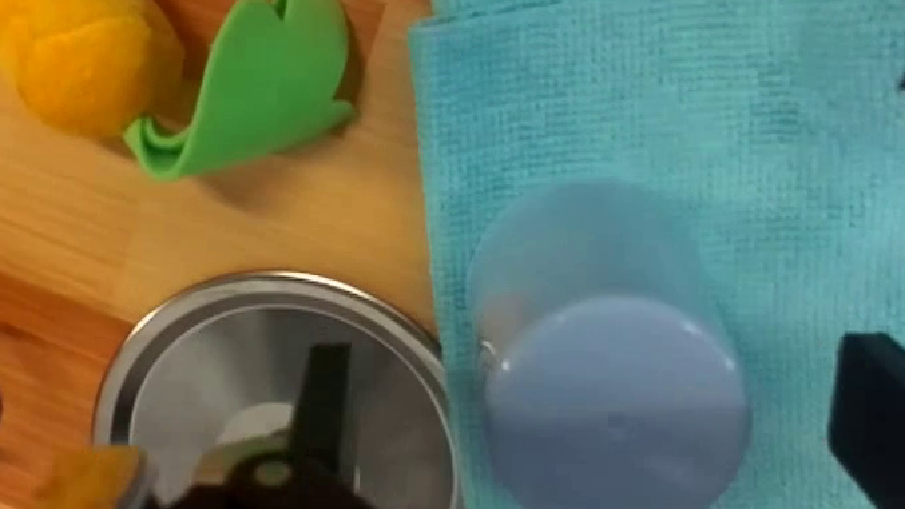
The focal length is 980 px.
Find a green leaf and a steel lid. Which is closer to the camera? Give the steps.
Green leaf: at (270, 79), depth ≈ 18.7 cm
Steel lid: at (183, 378), depth ≈ 23.8 cm
Comparison: 18.7 < 23.8
Closer: green leaf
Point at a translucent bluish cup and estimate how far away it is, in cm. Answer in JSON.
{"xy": [619, 418], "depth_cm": 14.1}
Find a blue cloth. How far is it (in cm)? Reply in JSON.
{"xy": [813, 138], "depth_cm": 19.3}
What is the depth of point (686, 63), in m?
0.197
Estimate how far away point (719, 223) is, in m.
0.197
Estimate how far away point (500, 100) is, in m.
0.198
